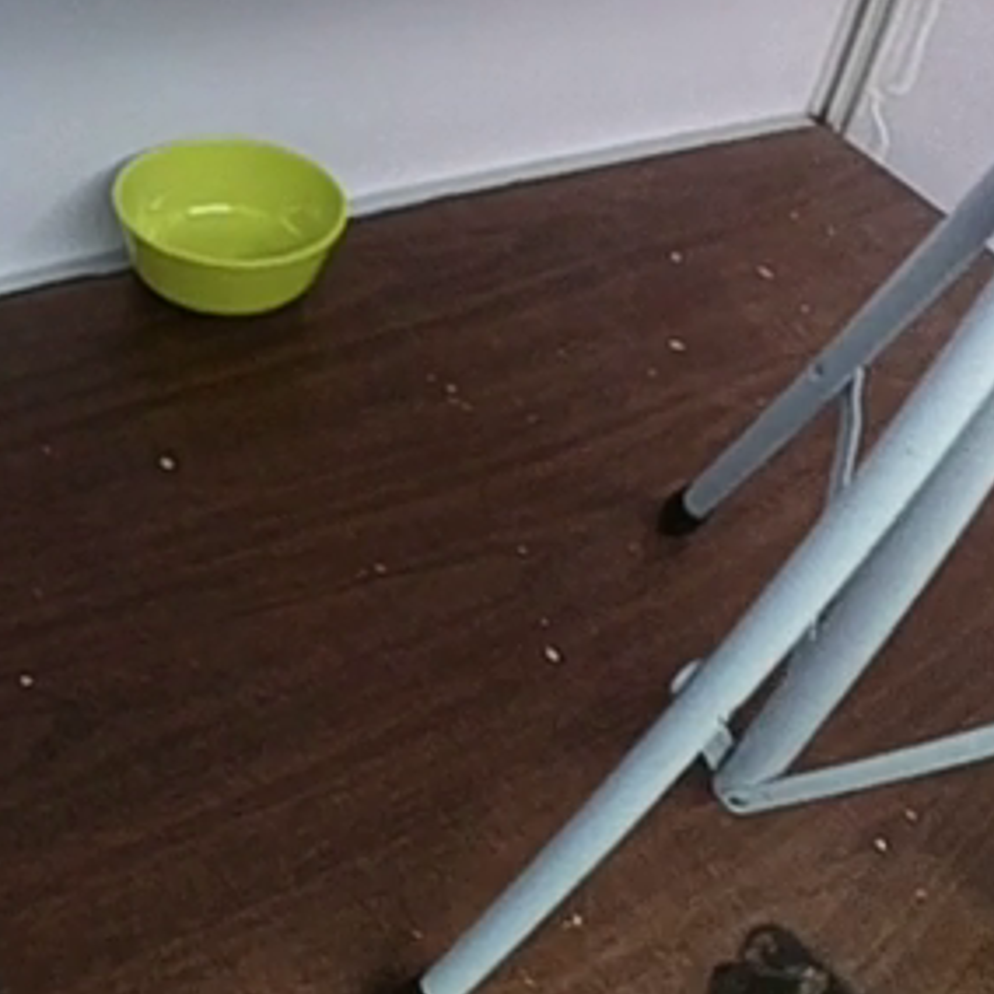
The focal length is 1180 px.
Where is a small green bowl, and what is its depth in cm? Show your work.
Pixel: (232, 218)
Edge pixels: (120, 227), (344, 227)
Size in pixels = 344 - 120 = 224 px
True size ≈ 11.1 cm
Depth = focal length × true size / size in pixels = 1180 × 11.1 / 224 = 58.5 cm
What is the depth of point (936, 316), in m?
0.67
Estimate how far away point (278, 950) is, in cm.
34.6
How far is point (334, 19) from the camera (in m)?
0.61
